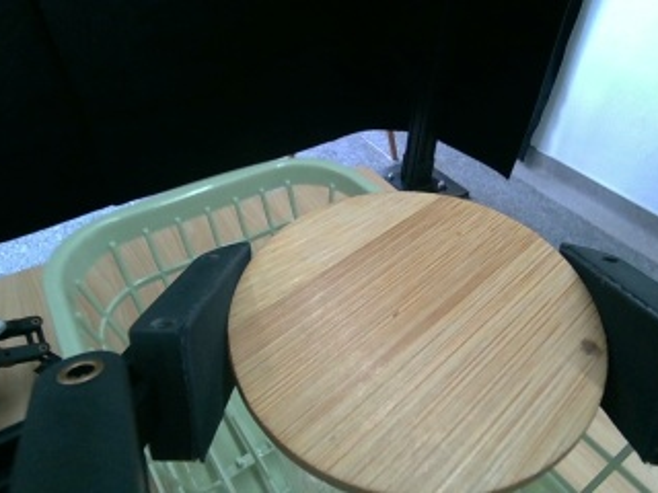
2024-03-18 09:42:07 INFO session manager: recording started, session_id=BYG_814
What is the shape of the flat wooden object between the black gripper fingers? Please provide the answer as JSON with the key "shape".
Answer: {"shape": "round"}
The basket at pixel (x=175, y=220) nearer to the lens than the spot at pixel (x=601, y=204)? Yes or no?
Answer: yes
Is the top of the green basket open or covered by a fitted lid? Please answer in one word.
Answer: Open
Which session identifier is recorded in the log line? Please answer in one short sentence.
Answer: The session identifier is BYG_814.
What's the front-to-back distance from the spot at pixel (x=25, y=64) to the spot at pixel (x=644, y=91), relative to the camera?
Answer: The spot at pixel (x=644, y=91) sits 0.46 m further back.
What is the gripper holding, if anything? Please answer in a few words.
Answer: A round wooden board
